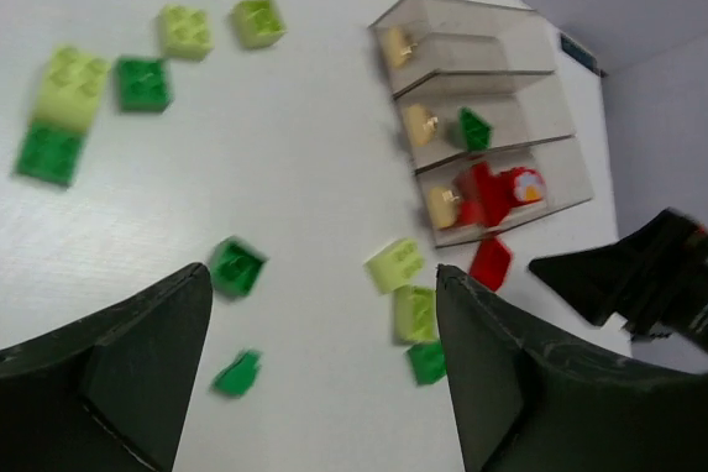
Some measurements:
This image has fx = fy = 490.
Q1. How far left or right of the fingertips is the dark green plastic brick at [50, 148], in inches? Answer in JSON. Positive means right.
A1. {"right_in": -6.8}

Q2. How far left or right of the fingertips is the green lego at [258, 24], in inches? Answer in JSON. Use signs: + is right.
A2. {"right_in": -2.4}

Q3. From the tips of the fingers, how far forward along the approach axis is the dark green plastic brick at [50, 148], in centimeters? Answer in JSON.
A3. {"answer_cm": 13.7}

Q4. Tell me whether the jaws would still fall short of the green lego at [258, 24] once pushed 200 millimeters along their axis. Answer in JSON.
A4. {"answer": true}

